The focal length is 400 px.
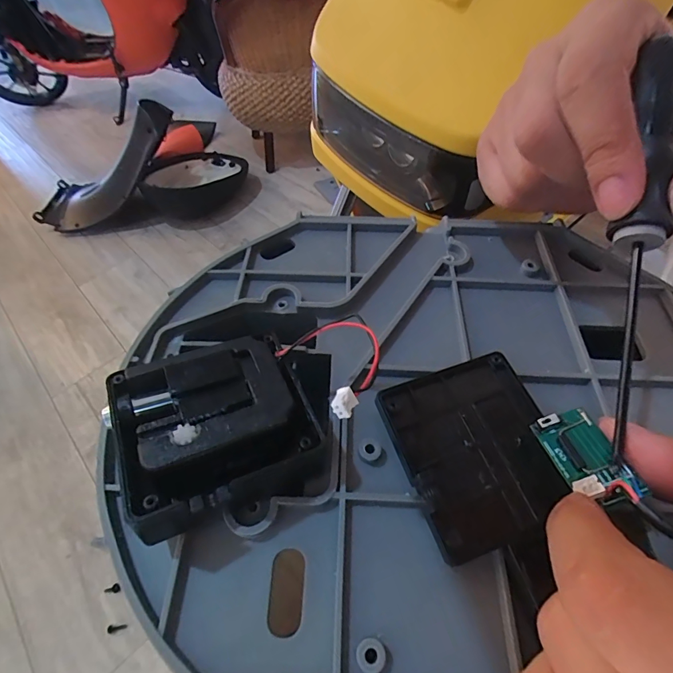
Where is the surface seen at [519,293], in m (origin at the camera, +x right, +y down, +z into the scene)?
(0.087, -0.020, 0.193)

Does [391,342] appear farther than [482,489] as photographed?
Yes

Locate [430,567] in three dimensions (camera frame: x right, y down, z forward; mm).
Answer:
(30, 73, 127)

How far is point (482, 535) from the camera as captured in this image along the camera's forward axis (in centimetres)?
12.6

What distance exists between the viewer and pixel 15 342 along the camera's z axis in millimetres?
1103

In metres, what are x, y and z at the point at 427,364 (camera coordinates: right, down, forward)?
(0.037, 0.012, 0.165)

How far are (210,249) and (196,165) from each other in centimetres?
36.5

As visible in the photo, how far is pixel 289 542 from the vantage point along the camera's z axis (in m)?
0.131

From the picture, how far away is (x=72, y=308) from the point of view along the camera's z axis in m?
1.143

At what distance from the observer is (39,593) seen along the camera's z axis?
0.712 metres

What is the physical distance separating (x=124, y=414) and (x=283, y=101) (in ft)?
4.600

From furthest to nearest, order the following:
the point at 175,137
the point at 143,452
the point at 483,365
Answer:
the point at 175,137, the point at 483,365, the point at 143,452

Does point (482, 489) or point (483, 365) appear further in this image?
point (483, 365)

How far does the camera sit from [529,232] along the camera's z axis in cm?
21.3

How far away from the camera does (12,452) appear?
2.946 ft

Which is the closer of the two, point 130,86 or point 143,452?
point 143,452

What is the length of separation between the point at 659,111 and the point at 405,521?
0.159 m

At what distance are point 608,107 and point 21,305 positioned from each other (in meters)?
1.454

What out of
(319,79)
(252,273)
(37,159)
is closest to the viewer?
(252,273)

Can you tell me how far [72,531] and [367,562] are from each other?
89.4cm

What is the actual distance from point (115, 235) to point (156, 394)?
4.601 ft

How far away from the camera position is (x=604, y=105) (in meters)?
0.126

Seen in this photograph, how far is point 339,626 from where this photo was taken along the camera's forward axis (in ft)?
0.385
